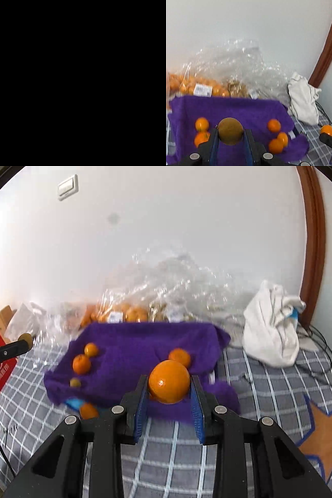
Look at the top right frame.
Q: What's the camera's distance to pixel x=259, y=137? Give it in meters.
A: 0.315m
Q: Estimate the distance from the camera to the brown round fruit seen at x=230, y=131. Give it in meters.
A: 0.107m
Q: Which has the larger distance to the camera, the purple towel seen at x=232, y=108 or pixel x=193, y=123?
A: the purple towel seen at x=232, y=108
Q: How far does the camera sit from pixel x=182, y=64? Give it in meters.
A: 0.403m
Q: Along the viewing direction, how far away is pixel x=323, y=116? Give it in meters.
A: 0.552m
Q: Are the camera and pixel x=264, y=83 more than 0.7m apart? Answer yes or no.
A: no
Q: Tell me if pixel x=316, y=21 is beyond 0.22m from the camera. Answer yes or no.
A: yes
